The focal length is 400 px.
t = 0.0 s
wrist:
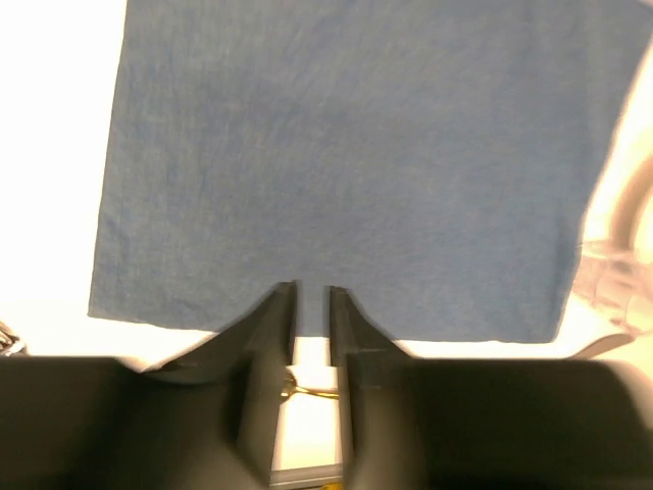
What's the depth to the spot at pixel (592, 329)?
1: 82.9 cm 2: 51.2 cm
2
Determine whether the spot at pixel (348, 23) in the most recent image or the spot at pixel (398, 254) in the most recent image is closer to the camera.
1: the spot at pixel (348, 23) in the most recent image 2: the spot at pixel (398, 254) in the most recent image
1
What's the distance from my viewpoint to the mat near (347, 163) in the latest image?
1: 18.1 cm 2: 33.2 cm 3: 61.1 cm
2
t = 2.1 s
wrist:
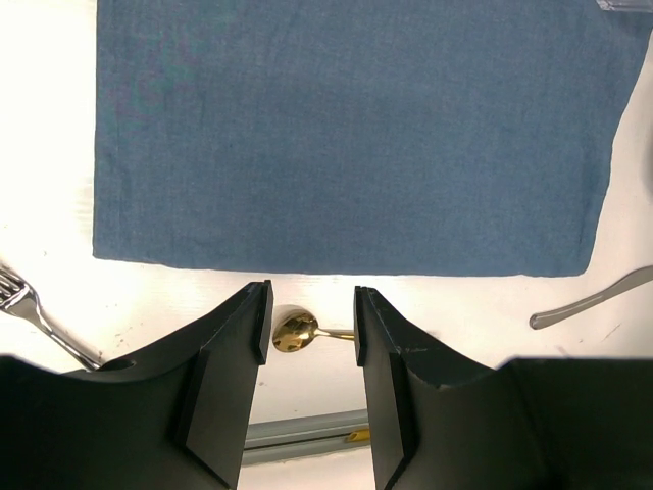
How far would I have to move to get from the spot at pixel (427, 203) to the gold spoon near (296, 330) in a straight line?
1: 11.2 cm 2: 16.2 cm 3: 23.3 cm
2
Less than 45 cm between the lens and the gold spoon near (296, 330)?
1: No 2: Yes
2
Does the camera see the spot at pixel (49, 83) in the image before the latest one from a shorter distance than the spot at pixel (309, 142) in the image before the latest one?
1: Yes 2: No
1
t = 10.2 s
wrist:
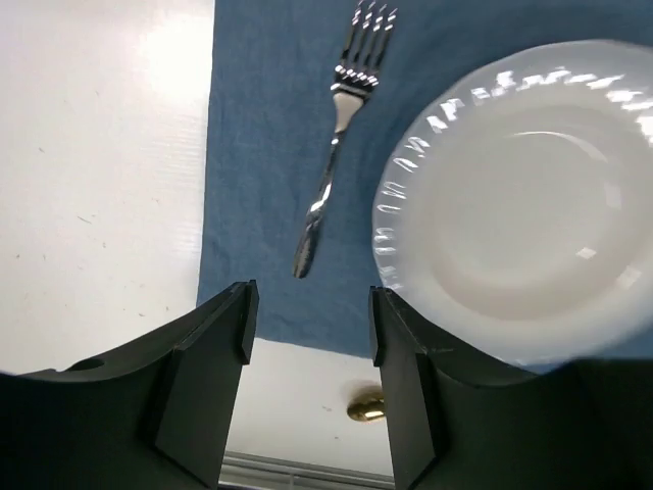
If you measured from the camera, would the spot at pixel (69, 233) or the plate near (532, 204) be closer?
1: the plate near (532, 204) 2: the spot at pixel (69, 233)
1
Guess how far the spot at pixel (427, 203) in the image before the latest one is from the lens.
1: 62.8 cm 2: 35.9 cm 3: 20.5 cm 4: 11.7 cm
2
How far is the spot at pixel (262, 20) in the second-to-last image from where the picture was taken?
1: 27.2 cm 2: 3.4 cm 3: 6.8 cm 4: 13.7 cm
1
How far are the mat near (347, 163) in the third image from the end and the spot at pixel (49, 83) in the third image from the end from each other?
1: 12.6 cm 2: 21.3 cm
2
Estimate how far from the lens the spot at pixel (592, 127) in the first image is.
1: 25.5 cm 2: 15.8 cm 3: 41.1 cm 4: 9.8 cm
3
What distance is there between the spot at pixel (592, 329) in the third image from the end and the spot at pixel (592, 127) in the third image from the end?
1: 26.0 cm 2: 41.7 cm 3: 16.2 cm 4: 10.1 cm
1
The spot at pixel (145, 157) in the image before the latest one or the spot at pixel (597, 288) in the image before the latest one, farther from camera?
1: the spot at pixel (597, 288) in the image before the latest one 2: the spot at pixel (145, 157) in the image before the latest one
1
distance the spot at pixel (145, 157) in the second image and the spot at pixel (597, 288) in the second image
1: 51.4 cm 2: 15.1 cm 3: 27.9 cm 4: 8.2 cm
1
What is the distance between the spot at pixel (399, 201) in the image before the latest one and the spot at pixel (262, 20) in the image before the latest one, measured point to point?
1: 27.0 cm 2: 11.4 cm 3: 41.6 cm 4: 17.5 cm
4
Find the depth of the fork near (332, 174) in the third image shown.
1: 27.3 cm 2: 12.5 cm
1
